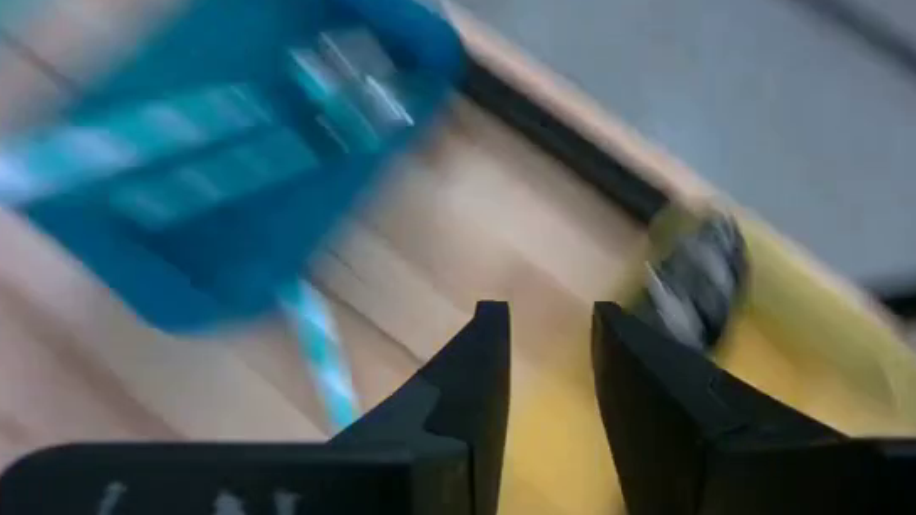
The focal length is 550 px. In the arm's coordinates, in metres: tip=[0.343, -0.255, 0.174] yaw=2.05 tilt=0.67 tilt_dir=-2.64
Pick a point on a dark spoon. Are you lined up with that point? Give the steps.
Dark spoon: at (699, 276)
Going straight down, the gripper lands at: (536, 378)
Offset right in the picture ≈ 0.068 m
Offset up in the picture ≈ 0.039 m
Picture right, in the arm's axes = (cos(yaw), sin(yaw)) = (cos(2.05), sin(2.05)) = (-0.461, 0.887)
Picture up, in the arm's axes = (-sin(yaw), cos(yaw)) = (-0.887, -0.461)
Move = offset right · picture right + offset up · picture up = 0.068 · (-0.461, 0.887) + 0.039 · (-0.887, -0.461) = (-0.066, 0.042) m
Target = tip + move = (0.343, -0.255) + (-0.066, 0.042) = (0.277, -0.213) m
Length of the move = √((-0.066)² + 0.042²) = 0.078 m
Lined up (within 0.02 m)? 0.078 ≥ 0.02, so no
